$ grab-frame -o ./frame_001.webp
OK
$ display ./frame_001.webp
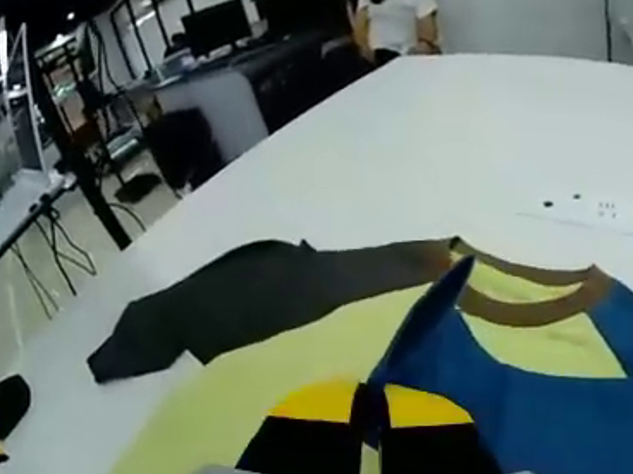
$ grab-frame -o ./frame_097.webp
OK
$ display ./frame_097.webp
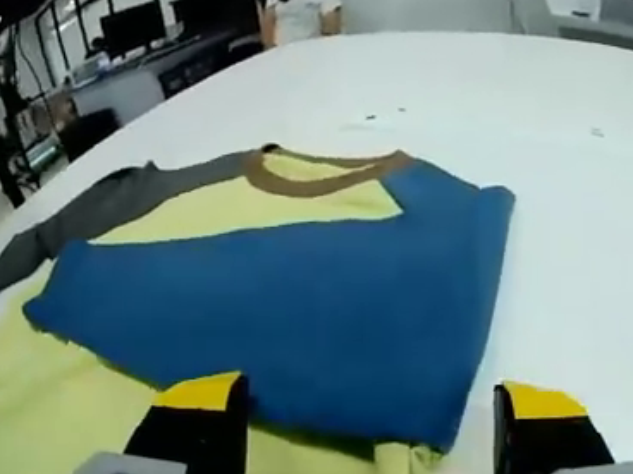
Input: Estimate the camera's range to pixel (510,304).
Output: Measured from the camera, pixel (510,304) is 148 millimetres away.
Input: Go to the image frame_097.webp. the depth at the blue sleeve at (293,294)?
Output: The image puts the blue sleeve at (293,294) at a depth of 180 millimetres.
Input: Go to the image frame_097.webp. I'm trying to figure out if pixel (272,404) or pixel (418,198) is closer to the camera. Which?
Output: Comparing pixel (272,404) with pixel (418,198), the nearer to the camera is pixel (272,404).
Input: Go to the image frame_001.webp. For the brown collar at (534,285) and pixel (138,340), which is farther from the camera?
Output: Comparing the brown collar at (534,285) with pixel (138,340), the object at greater depth is pixel (138,340).
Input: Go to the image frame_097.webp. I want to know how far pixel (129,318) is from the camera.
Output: Pixel (129,318) lies at roughly 184 millimetres from the camera.
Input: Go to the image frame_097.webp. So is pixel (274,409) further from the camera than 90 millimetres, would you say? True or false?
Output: true
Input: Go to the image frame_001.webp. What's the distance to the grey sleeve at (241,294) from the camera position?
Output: The camera depth at the grey sleeve at (241,294) is 318 millimetres.
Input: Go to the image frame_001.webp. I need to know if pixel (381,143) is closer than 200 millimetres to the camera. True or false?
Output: false
